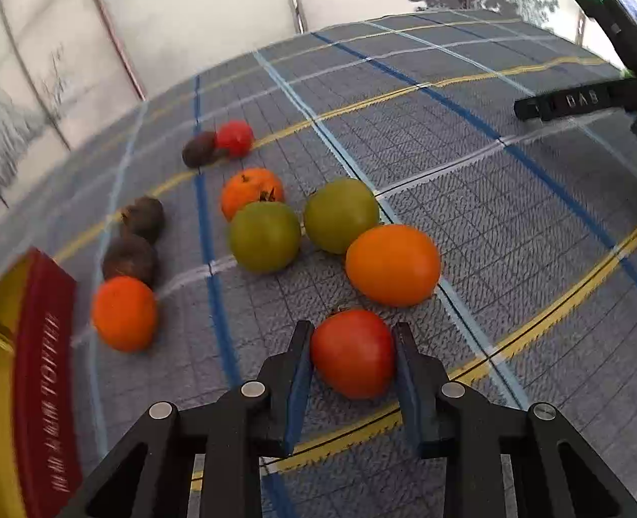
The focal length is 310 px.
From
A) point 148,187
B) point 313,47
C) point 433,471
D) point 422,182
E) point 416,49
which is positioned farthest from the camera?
point 313,47

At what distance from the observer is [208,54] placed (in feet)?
2.235

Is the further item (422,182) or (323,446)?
(422,182)

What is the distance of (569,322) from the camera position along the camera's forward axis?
106 mm

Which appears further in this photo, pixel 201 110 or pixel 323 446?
pixel 201 110

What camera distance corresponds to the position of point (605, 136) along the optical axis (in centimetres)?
16.3

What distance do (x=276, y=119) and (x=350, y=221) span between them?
0.563 ft

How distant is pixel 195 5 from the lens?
21.84 inches

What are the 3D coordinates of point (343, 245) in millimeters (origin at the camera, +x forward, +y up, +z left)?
(141, 6, -12)

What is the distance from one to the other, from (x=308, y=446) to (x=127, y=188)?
276 millimetres

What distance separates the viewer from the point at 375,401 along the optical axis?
0.113 m

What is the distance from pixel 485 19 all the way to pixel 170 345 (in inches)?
26.76

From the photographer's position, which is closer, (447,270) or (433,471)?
(433,471)

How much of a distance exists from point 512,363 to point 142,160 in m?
0.359

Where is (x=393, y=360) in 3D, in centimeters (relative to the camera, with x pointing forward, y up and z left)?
(9.8, -3.4, -2.5)

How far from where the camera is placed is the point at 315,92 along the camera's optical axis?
276mm

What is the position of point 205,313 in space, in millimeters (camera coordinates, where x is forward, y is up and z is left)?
(155, -29, 60)

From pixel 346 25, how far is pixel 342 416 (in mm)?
587

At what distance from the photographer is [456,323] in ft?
0.403

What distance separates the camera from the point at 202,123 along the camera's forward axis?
0.970 ft

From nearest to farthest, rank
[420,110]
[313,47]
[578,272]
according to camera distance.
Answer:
[578,272] → [420,110] → [313,47]

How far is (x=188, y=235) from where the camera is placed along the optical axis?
7.61 inches

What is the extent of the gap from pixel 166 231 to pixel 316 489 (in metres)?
0.184
